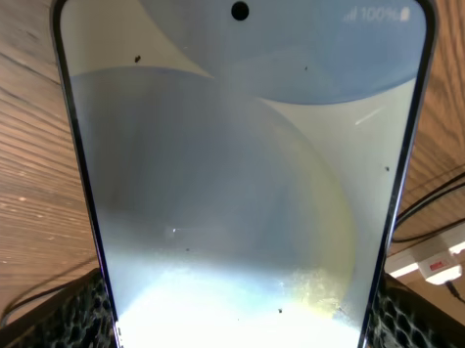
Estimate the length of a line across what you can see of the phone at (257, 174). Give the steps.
Physical span ≈ 7.4 cm
Edge pixels: (81, 174), (404, 174)
Apparent span = 404 - 81 = 323 px
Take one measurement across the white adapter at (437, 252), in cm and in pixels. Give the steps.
Physical span ≈ 6.2 cm
Edge pixels: (431, 238), (450, 279)
Apparent span = sqrt((450 - 431)^2 + (279 - 238)^2) = 45 px
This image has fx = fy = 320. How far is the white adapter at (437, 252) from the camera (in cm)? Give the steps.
Distance = focal length * physical span / apparent span = 320 * 6.2 / 45 = 44.1 cm
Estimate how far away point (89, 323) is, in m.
0.079
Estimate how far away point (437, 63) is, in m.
0.164
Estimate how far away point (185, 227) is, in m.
0.078
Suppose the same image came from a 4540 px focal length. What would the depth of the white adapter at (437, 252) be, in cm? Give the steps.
Distance = focal length * physical span / apparent span = 4540 * 6.2 / 45 = 625.5 cm
